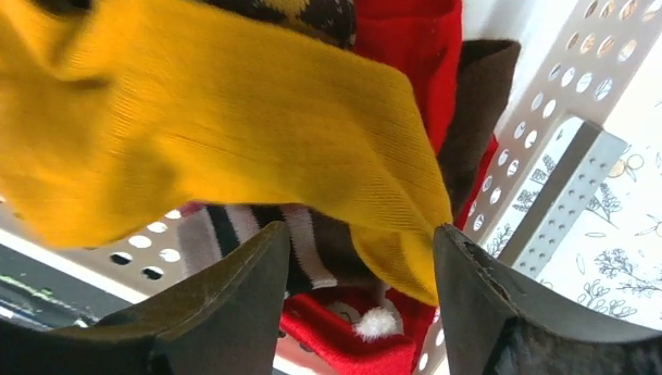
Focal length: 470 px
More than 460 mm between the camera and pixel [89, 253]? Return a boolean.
False
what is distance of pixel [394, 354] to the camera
184 mm.
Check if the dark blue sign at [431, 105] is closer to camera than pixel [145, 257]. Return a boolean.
I'd need a view that shows the dark blue sign, and this one doesn't.
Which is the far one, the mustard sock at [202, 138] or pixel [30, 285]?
Pixel [30, 285].
